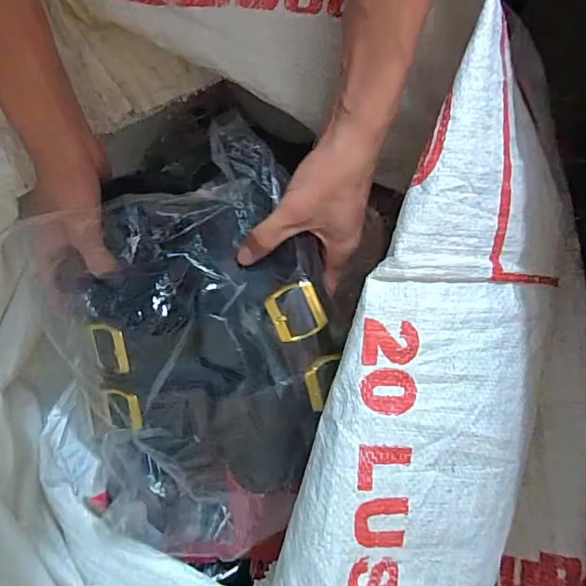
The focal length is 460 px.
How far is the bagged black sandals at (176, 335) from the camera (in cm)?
33.8
